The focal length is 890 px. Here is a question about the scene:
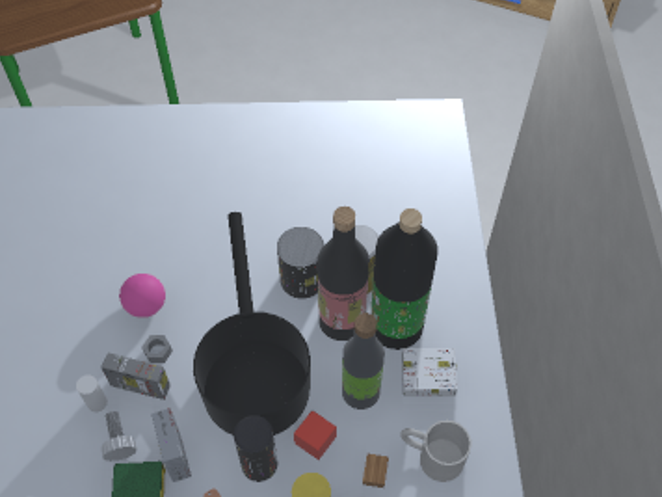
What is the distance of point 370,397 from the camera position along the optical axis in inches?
52.81

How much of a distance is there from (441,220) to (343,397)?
376 millimetres

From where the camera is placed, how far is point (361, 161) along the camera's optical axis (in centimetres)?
163.2

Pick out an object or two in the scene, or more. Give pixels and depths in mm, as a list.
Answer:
- cube (315,434): 1305 mm
- bolt (118,440): 1301 mm
- cap (311,492): 1285 mm

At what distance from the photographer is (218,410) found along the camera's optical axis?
1.277m

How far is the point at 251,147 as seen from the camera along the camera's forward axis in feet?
5.402

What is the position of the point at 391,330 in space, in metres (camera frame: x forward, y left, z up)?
(1.376, -0.094, -0.127)

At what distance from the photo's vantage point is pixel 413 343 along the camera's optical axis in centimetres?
142.9

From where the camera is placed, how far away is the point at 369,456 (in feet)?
4.311

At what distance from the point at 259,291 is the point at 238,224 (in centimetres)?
13.4

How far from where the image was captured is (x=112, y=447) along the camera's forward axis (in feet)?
4.249

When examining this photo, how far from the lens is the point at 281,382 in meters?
1.394

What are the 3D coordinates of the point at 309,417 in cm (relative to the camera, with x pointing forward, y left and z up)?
(131.9, 3.1, -25.0)
